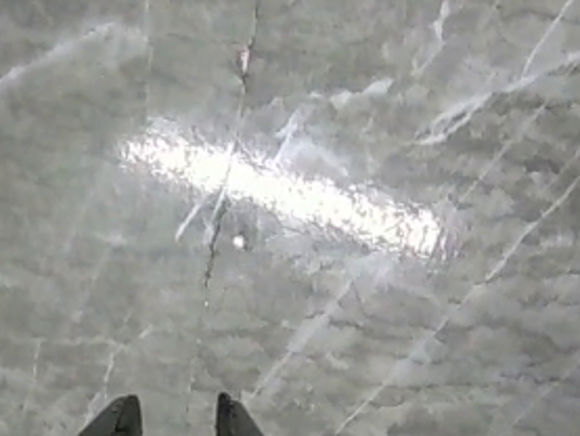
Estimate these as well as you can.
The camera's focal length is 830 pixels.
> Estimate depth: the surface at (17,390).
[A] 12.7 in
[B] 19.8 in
A
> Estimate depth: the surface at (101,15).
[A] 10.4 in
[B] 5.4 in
A
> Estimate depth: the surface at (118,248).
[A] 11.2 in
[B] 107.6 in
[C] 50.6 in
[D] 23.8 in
A
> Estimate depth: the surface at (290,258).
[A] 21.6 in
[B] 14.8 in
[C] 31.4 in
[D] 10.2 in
D
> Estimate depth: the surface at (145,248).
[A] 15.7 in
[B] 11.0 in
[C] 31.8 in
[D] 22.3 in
B
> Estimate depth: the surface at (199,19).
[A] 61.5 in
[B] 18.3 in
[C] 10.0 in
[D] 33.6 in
C
